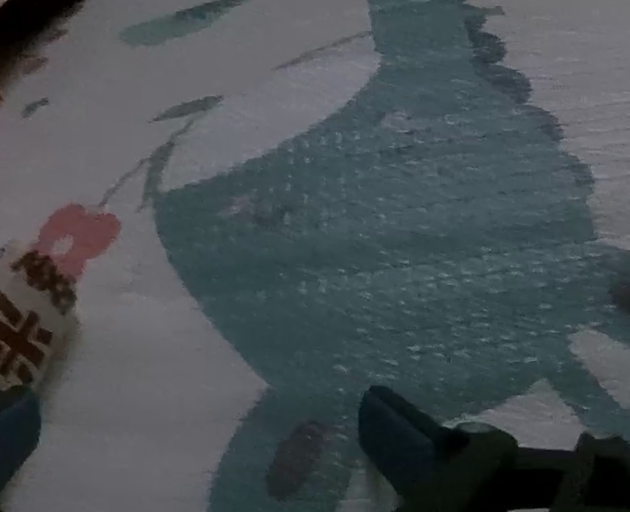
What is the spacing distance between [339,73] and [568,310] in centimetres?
17.6

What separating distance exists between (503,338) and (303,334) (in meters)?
0.066

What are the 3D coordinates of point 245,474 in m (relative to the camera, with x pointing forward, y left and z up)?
(0.163, 0.019, -0.065)

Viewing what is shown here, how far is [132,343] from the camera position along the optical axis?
0.206 meters

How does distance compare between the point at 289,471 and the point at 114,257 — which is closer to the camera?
the point at 289,471

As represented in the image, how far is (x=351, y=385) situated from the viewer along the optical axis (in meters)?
0.176

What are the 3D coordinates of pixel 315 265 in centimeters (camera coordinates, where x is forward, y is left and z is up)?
(21.1, 0.0, -0.3)

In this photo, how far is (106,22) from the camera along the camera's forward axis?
444mm

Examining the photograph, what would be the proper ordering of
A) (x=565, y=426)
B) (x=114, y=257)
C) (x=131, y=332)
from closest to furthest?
(x=565, y=426), (x=131, y=332), (x=114, y=257)

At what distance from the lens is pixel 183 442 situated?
175 millimetres

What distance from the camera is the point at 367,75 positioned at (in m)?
0.285

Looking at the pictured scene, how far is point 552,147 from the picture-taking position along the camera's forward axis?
0.726ft

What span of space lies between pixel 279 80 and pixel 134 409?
0.630 ft

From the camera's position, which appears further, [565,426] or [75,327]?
[75,327]

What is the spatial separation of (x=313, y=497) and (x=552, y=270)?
10.6 centimetres

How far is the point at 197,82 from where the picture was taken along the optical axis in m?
0.323

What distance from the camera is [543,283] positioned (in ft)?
0.599

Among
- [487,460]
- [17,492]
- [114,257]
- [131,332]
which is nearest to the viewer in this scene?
[487,460]

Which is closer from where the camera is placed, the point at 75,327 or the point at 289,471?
the point at 289,471

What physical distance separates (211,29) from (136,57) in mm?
57

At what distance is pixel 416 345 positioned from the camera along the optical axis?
7.07 inches

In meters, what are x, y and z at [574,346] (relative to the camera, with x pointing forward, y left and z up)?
(0.166, -0.081, -0.027)

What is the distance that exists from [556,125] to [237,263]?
0.481ft
